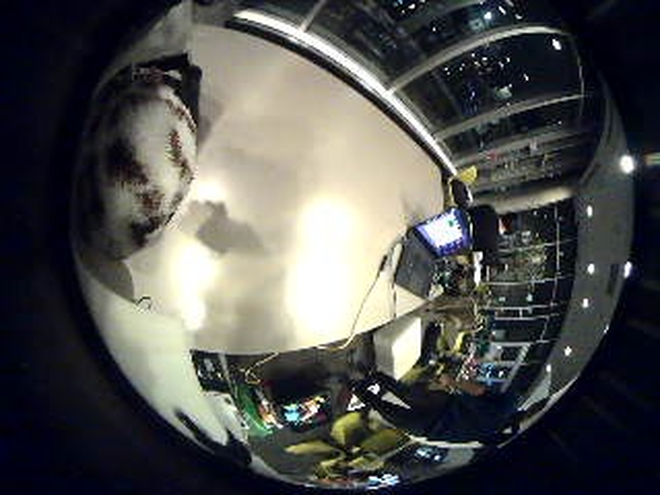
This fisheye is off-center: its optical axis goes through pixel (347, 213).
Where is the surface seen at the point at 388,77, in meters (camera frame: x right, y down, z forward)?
(0.500, -1.691, 1.608)

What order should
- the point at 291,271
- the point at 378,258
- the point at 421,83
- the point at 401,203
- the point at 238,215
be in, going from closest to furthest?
1. the point at 238,215
2. the point at 291,271
3. the point at 378,258
4. the point at 401,203
5. the point at 421,83

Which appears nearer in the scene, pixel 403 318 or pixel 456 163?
pixel 403 318

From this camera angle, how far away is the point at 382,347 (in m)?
1.09

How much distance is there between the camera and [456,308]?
1.12 meters

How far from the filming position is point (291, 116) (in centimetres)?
39.1

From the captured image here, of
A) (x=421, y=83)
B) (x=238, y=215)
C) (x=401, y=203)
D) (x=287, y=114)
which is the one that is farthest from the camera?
(x=421, y=83)

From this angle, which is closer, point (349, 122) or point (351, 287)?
point (351, 287)

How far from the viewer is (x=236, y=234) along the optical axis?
0.27 meters

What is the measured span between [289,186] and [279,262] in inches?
7.22

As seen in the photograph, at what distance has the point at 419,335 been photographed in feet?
4.03

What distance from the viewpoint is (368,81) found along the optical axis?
139.3cm

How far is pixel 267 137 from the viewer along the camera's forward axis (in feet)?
1.12

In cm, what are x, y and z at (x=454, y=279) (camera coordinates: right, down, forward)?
(104.8, 72.7, 128.0)

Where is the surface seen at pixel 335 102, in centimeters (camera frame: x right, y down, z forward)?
(-5.7, -39.1, 50.8)

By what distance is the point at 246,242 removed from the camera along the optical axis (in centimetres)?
28.3

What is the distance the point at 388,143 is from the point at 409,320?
1577 millimetres

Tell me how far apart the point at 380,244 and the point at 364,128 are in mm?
459

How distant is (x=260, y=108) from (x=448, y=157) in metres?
3.55

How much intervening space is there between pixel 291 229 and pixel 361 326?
0.39 meters

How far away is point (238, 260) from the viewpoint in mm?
265

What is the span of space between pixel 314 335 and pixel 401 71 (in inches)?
97.41
